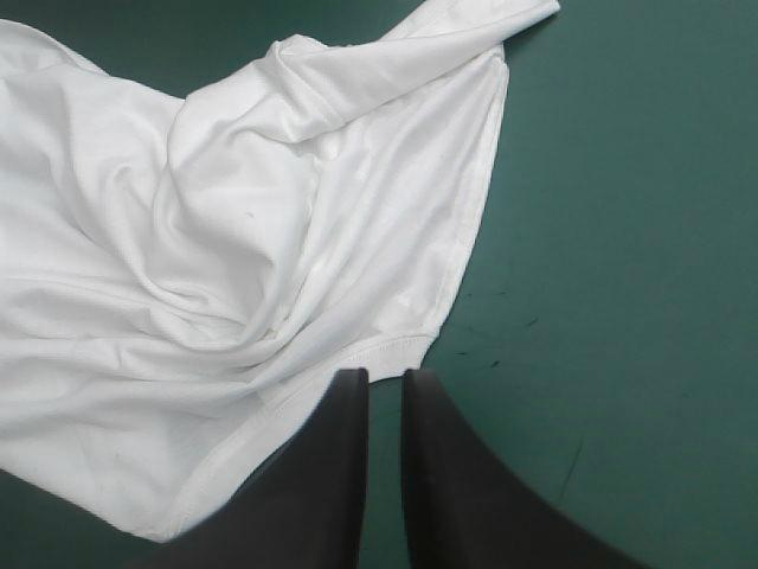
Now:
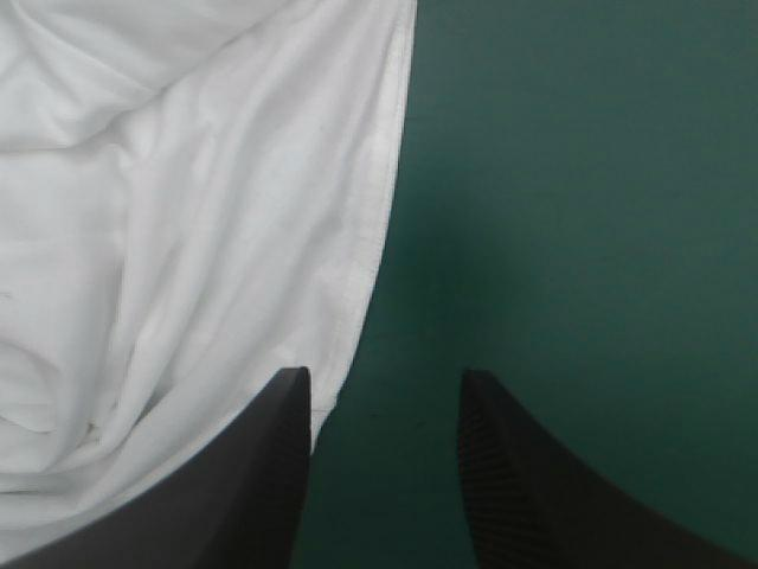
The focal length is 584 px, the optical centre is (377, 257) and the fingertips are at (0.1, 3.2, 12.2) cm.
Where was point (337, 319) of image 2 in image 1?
[443, 276]
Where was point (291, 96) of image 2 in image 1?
[424, 135]
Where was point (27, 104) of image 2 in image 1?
[277, 112]
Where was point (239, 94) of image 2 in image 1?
[392, 131]
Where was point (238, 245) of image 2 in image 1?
[378, 226]
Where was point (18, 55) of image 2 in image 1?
[271, 90]
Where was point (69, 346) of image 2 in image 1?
[281, 253]
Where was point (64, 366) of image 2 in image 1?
[277, 263]
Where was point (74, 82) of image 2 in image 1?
[306, 104]
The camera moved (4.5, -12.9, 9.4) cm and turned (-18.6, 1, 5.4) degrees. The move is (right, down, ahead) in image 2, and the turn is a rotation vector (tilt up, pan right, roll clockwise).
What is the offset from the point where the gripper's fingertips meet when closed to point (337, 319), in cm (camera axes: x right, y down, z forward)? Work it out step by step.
In image 1: (443, 276)
Lens distortion: small
Without the rotation = (443, 276) rotated by (18.6, -1, -5.4) degrees = (428, 76)
Disparity in y = 76 - 319 = -243 px
Pixels from centre = 76 - 257 = -181 px
Depth = (focal length × move down - pixels from centre × move ahead) / disparity = (584 × (-12.9) - (-181) × 9.4) / (-243) = (-7533.6 - (-1701.4)) / (-243) = -5832.2 / (-243) = 24.0 cm
Right of the camera = (x - centre x) × depth / focal length = (337 - 377) × 24.0 / 584 = -1.6 cm
Down from the camera = (y - centre y) × depth / focal length = (319 - 257) × 24.0 / 584 = 2.5 cm
Offset = (right, down, depth) - fingertips = (-1.6, 2.5, 24.0) - (0.1, 3.2, 12.2) = (-1.7, -0.7, 11.8) cm
Would the fingertips close on that exact spot? no
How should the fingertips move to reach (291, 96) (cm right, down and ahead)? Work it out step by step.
In image 1: (424, 135)
Lens distortion: small
Without the rotation = (424, 135) rotated by (18.6, -1, -5.4) degrees = (396, -89)
Disparity in y = -89 - 96 = -185 px
Pixels from centre = -89 - 257 = -346 px
Depth = (focal length × move down - pixels from centre × move ahead) / disparity = (584 × (-12.9) - (-346) × 9.4) / (-185) = (-7533.6 - (-3252.4)) / (-185) = -4281.2 / (-185) = 23.1 cm
Right of the camera = (x - centre x) × depth / focal length = (291 - 377) × 23.1 / 584 = -3.4 cm
Down from the camera = (y - centre y) × depth / focal length = (96 - 257) × 23.1 / 584 = -6.4 cm
Offset = (right, down, depth) - fingertips = (-3.4, -6.4, 23.1) - (0.1, 3.2, 12.2) = (-3.5, -9.6, 10.9) cm
Would the fingertips close on that exact spot? no
